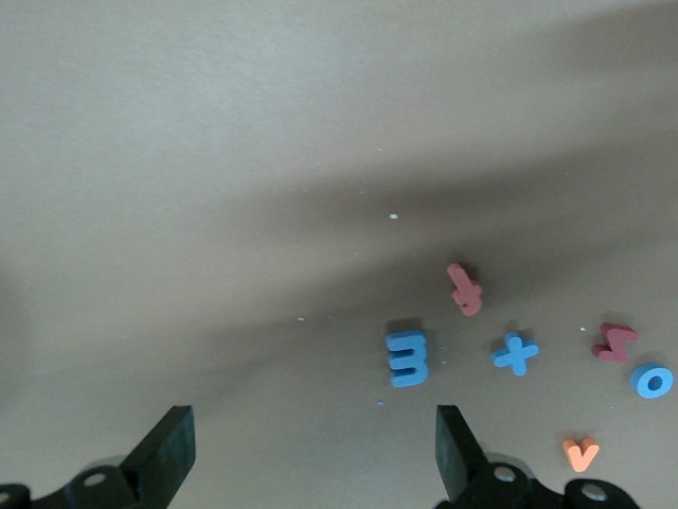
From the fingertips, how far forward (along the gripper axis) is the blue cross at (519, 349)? ~10.0 centimetres
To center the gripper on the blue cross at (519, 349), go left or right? right
